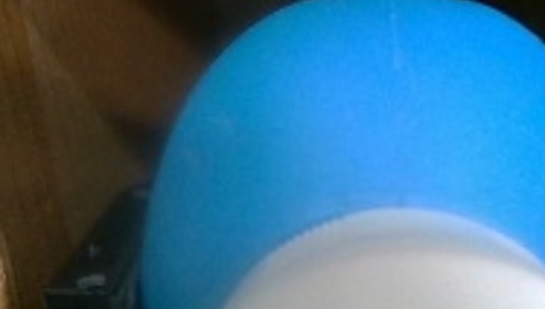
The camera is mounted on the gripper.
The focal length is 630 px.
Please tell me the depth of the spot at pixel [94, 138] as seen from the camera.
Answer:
9.8 cm
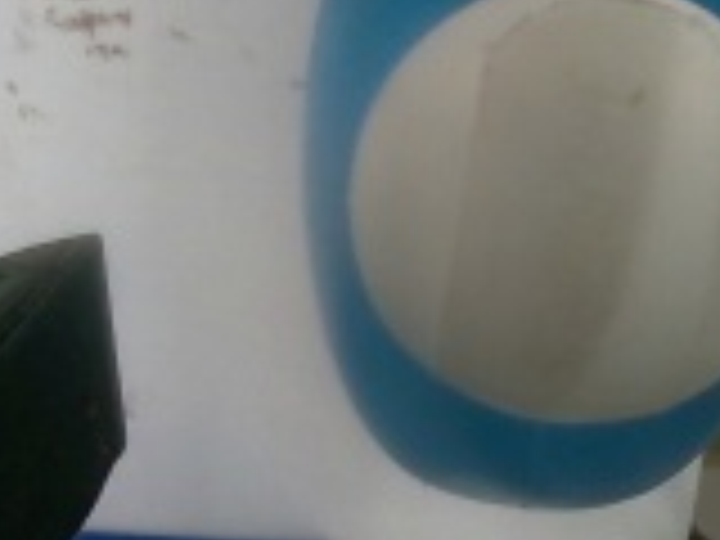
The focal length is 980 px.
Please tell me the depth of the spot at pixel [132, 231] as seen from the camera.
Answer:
36.7 cm
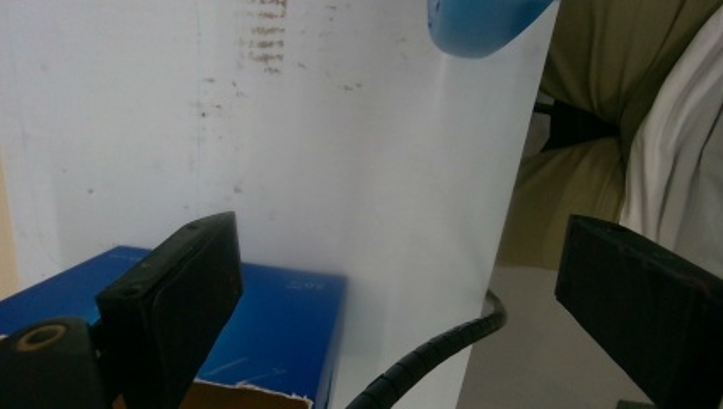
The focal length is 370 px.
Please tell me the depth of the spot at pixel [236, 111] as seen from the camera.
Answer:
34.0 cm
